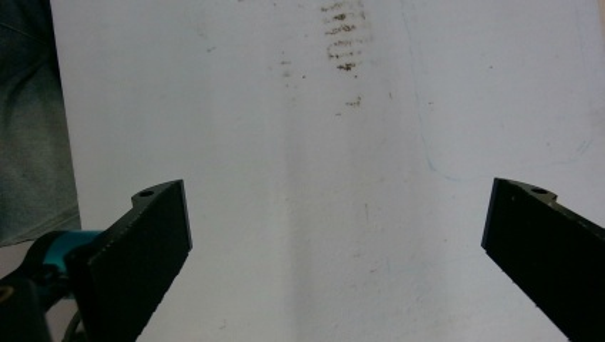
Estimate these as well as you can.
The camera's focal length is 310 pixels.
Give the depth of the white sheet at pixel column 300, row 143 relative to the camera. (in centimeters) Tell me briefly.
27.2 centimeters from the camera.
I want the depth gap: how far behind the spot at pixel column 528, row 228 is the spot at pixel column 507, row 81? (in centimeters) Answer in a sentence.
The spot at pixel column 507, row 81 sits 21.5 centimeters further back.
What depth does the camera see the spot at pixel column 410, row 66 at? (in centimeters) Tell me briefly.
28.5 centimeters from the camera.
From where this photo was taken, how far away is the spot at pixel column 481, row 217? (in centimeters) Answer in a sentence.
The spot at pixel column 481, row 217 sits about 29.0 centimeters away.
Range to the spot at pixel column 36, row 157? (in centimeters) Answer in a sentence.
I'd estimate 30.1 centimeters.
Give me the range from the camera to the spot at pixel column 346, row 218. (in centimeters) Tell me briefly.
Roughly 27.5 centimeters.
